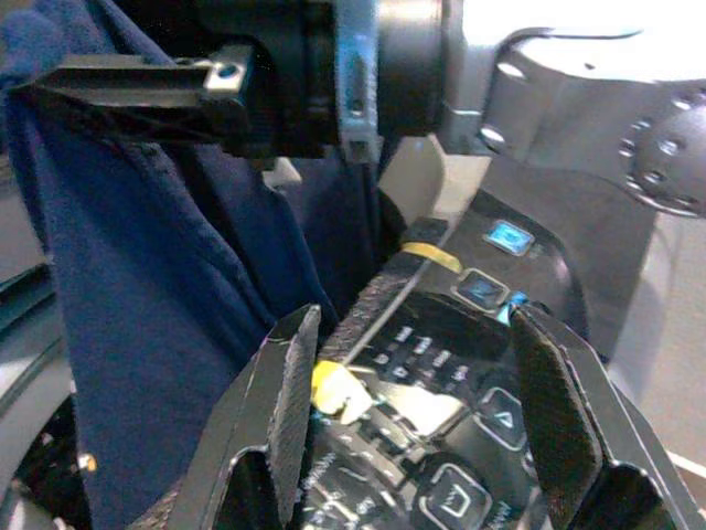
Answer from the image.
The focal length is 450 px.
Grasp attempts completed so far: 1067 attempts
Input: Which object has the greater depth, pixel <556, 464> or pixel <357, 372>? Reply in plain English.
Output: Pixel <357, 372> sits farther back.
Input: Pixel <105, 130> and pixel <370, 48>: which one is nearer to the camera? Reply in plain English.
Output: Pixel <370, 48> is the nearer one.
Input: how far is it pixel <414, 75> to the control panel @ <463, 443>
No need to be exact. Reply in plain English.
Output: roughly 4 inches
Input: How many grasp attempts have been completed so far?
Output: So far, 1067 grasp attempts have been completed.
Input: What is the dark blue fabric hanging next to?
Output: The dark blue fabric is hanging next to the black panel with buttons.
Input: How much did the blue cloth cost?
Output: Can't tell from the photo.
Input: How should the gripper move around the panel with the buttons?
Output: Gently, without pressing any buttons.
